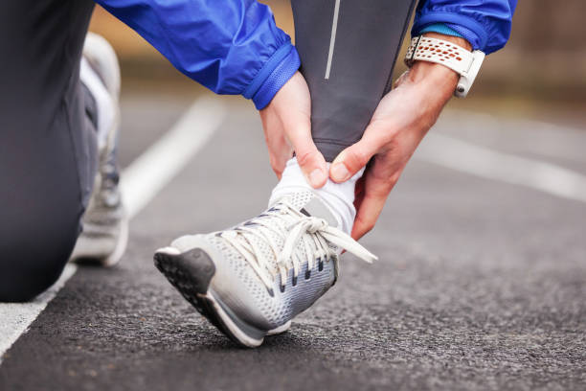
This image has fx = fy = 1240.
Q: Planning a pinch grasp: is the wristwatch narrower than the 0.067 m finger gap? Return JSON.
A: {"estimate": true}
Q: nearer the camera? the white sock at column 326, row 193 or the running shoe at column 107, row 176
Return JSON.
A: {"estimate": "white sock"}
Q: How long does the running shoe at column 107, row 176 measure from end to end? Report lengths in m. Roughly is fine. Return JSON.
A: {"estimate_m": 0.3}
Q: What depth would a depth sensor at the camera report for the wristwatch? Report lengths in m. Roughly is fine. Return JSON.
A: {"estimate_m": 1.2}
